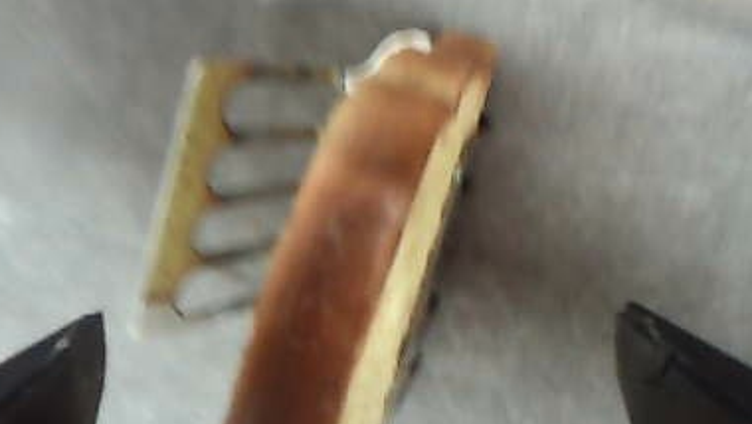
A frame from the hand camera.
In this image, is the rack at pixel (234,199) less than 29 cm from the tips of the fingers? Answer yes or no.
yes
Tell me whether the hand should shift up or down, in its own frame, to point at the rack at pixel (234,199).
For pointing at the rack at pixel (234,199), the required vertical shift in the tool frame is down.
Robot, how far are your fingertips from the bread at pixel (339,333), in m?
From the fingertips, the distance to the bread at pixel (339,333) comes to 0.005 m.
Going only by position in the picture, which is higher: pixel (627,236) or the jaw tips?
In the picture, pixel (627,236) appears higher than the jaw tips.
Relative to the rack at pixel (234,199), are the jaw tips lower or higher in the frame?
The jaw tips are lower in the frame.
